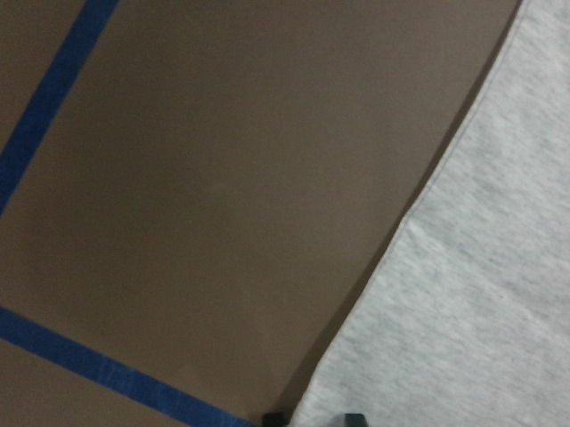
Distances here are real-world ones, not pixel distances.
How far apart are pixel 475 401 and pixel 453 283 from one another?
0.046 metres

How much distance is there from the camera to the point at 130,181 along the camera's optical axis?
144 millimetres

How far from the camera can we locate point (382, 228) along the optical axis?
15.2 centimetres

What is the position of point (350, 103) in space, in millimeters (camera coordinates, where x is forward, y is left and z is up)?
(151, -24, 41)

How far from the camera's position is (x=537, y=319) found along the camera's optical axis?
0.158m

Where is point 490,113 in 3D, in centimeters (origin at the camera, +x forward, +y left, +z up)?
(15.6, -7.7, 3.9)

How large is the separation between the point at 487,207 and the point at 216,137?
104 millimetres

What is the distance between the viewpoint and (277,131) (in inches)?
5.85

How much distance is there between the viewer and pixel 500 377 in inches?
6.19

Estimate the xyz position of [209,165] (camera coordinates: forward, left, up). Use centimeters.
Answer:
(14.6, 2.7, 1.8)

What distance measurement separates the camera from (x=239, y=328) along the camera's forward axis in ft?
0.485

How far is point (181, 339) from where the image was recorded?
0.146 metres

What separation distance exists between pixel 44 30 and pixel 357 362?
160mm

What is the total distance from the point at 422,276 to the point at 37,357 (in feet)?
0.455

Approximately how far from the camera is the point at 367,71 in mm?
152

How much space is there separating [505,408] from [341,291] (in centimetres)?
7.9

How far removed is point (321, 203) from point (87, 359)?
0.098 meters

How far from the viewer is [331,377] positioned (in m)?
0.150
